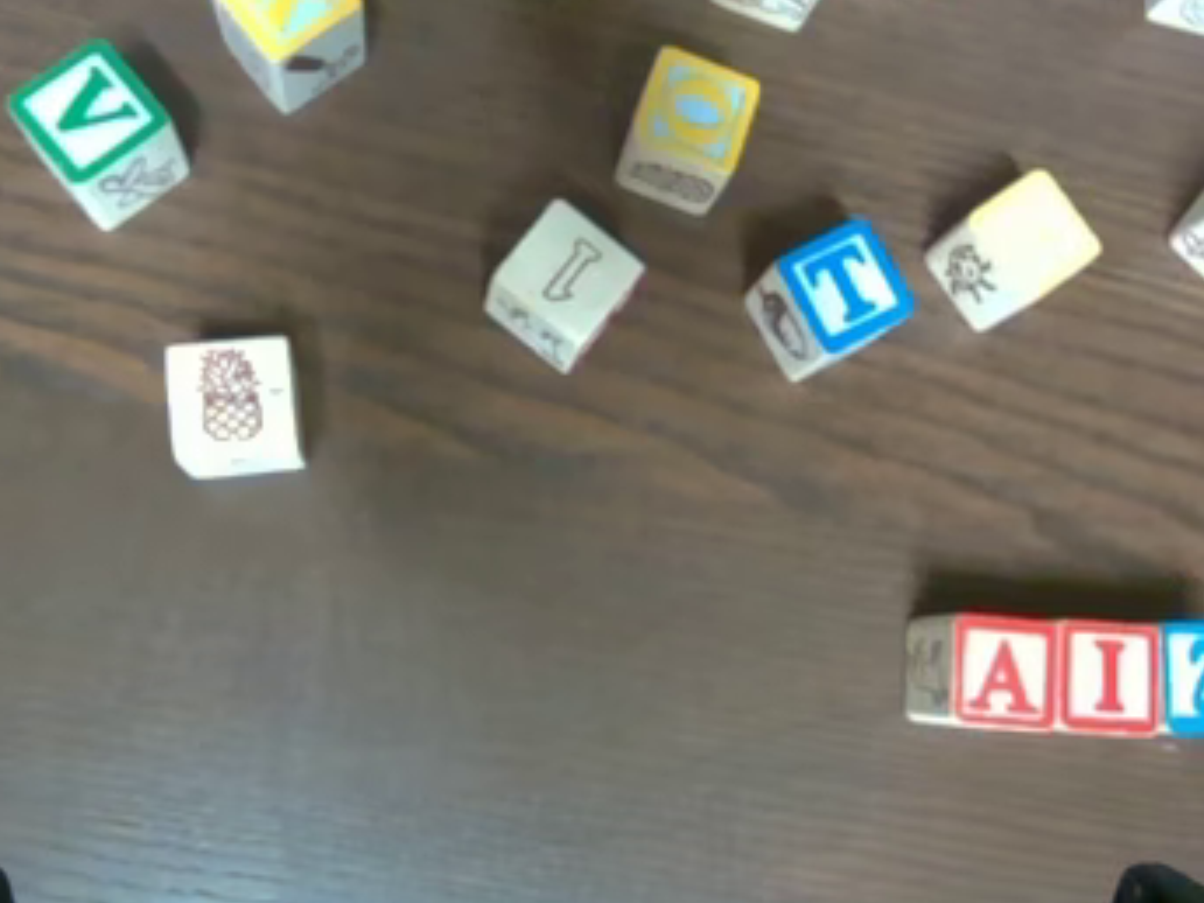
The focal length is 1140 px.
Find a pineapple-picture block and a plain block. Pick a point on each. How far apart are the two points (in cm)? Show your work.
Pineapple-picture block: pixel (229, 376), depth ≈ 28.4 cm
Plain block: pixel (561, 285), depth ≈ 29.8 cm
Difference across the image ≈ 8.7 cm
Depth difference = 29.8 - 28.4 = 1.4 cm
Distance = sqrt(difference across the image^2 + depth difference^2) = sqrt(8.7^2 + 1.4^2) = 8.8 cm
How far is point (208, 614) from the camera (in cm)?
30.6
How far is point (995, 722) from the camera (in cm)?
30.0
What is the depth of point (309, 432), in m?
0.315
